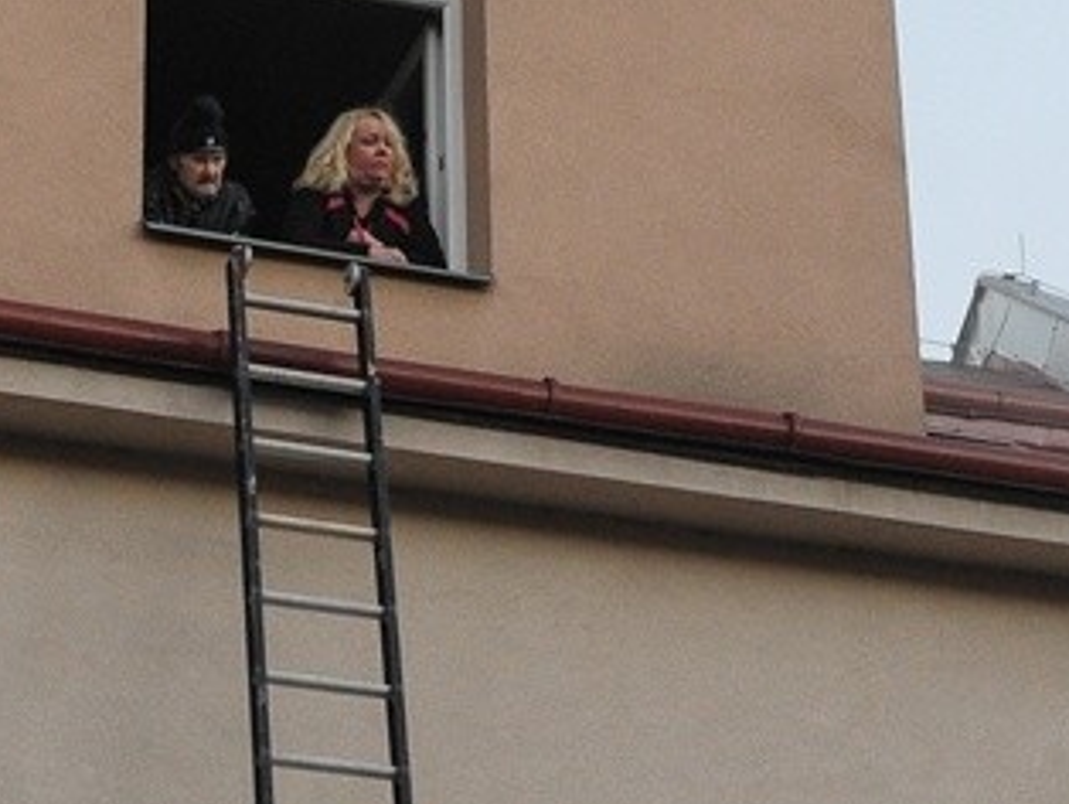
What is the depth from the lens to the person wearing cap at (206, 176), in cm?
1146.9
